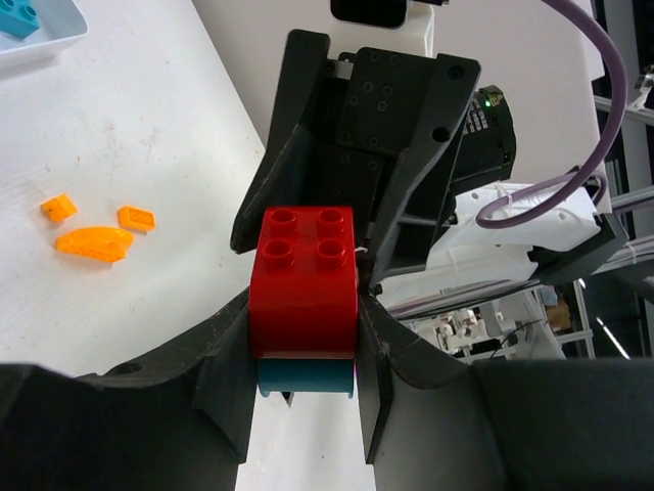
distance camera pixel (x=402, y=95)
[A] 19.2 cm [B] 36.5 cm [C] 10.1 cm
[A] 19.2 cm
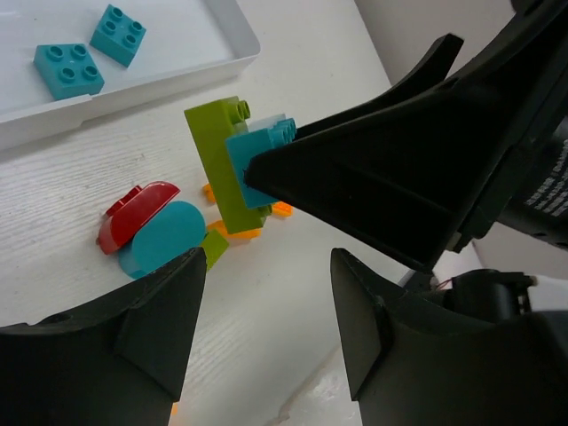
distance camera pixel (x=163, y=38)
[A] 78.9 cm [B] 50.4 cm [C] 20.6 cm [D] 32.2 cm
[D] 32.2 cm
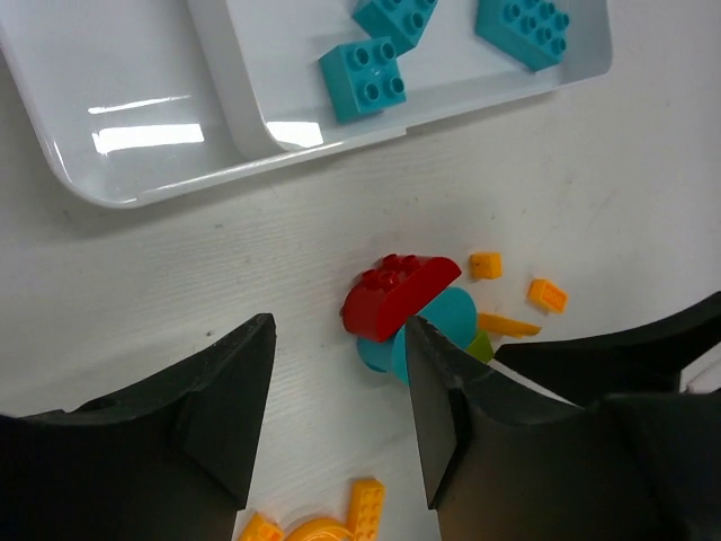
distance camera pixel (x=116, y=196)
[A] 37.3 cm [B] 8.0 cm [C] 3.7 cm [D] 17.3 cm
[D] 17.3 cm
